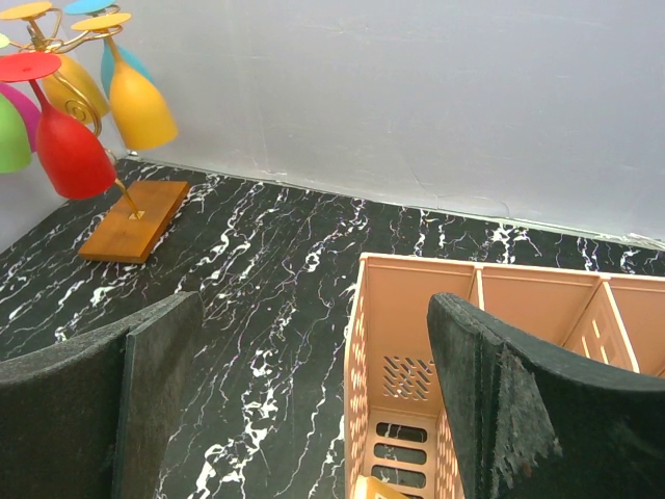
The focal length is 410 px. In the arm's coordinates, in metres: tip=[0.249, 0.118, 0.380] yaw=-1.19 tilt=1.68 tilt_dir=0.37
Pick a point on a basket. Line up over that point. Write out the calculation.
Basket: pixel (601, 316)
Going straight down, the gripper lands at: (346, 486)
Offset right in the image ≈ 0.176 m
Offset up in the image ≈ 0.062 m
Image right, in the arm's axes = (cos(yaw), sin(yaw)) = (cos(-1.19), sin(-1.19)) = (0.372, -0.928)
Image up, in the arm's axes = (-sin(yaw), cos(yaw)) = (0.928, 0.372)
Move = offset right × image right + offset up × image up = 0.176 × (0.372, -0.928) + 0.062 × (0.928, 0.372) = (0.123, -0.140) m
New position = tip + move = (0.249, 0.118) + (0.123, -0.140) = (0.372, -0.022) m
Distance to move = √(0.123² + (-0.140)²) = 0.186 m
Lined up already (within 0.02 m)? 0.186 ≥ 0.02, so no
